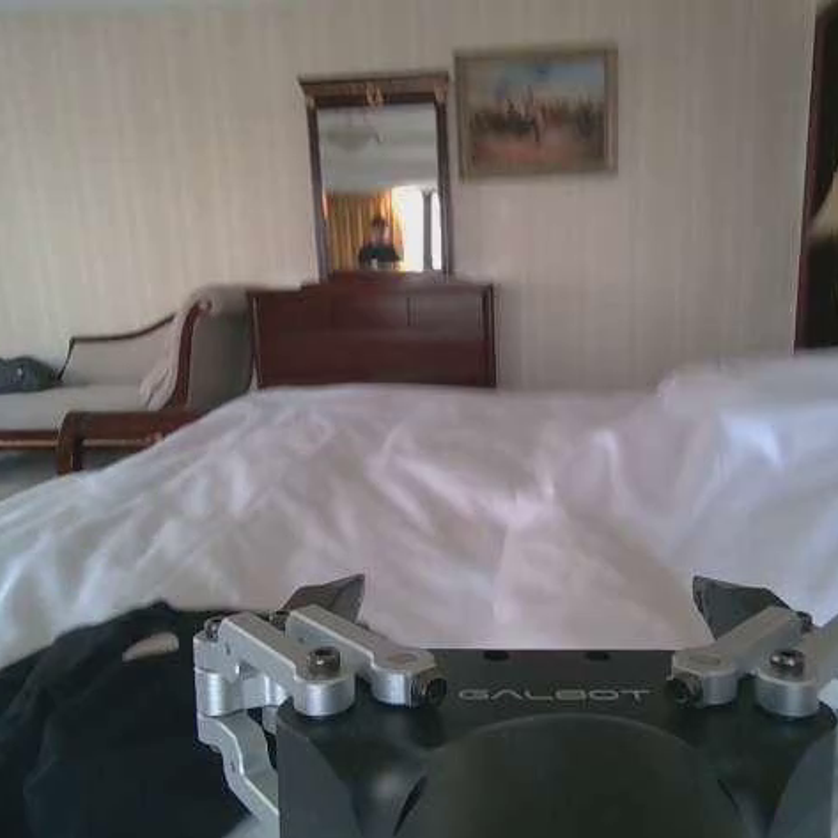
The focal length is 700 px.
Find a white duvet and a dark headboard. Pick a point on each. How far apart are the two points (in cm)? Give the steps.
White duvet: at (372, 479), depth ~ 104.2 cm
Dark headboard: at (365, 328), depth ~ 324.2 cm
Gap across the image ~ 69.4 cm
Depth gap = 324.2 - 104.2 = 220.0 cm
Straight-line distance = sqrt(gap across the image**2 + depth gap**2) = sqrt(69.4**2 + 220.0**2) = 230.7 cm
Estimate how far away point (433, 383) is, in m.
3.286
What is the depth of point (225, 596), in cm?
67.6
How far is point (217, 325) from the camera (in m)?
3.137
